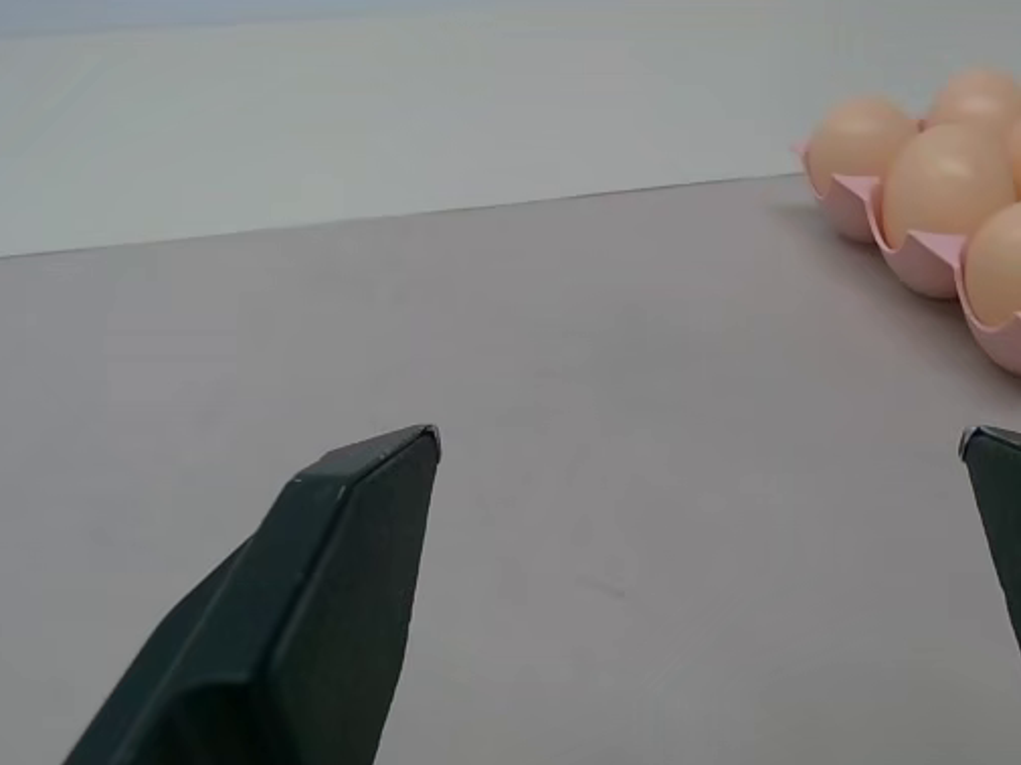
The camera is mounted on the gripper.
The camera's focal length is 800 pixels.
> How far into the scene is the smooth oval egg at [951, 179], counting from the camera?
~23.6 cm
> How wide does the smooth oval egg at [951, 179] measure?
~3.7 cm
